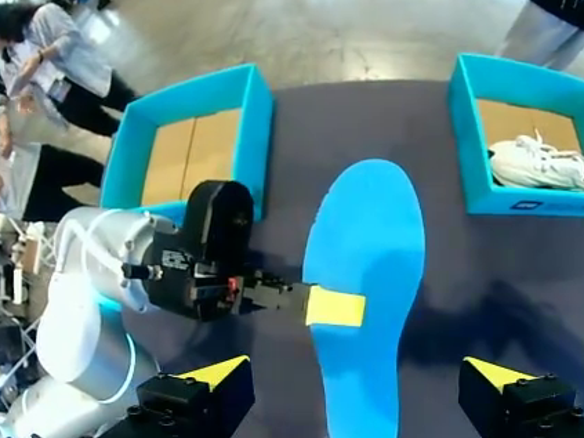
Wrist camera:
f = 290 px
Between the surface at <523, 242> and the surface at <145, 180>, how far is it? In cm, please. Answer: 91.5 cm
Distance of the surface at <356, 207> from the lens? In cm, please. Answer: 21.8 cm
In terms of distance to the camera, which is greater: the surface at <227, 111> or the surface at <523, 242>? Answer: The surface at <227, 111>
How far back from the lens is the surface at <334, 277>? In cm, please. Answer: 20.6 cm
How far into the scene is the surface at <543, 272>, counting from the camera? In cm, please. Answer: 41.3 cm
